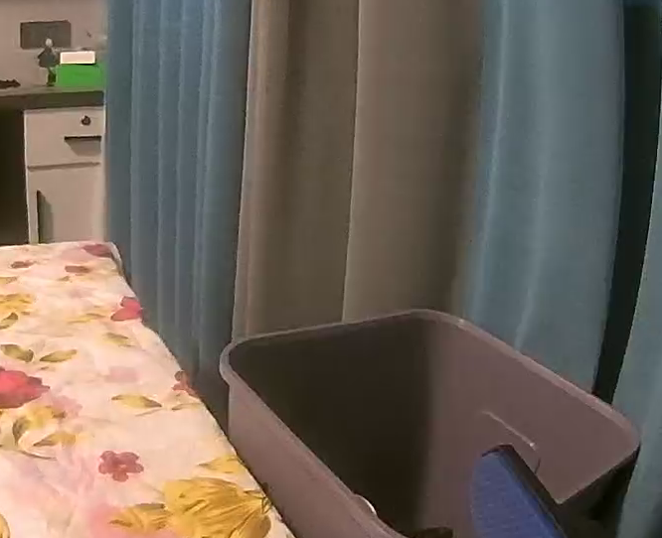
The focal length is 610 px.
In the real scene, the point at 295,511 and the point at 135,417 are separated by 13.8 cm, point to point.
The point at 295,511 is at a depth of 33.9 cm.
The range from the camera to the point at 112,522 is 30.2 cm.
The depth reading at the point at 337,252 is 64.0 cm.
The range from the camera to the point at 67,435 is 37.0 cm.
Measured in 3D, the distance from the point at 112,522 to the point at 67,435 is 9.2 cm.
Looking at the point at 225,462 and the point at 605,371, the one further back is the point at 605,371.
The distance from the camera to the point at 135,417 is 40.3 cm.
